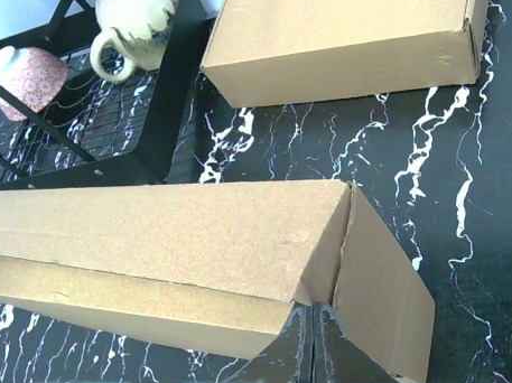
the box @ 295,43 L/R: left
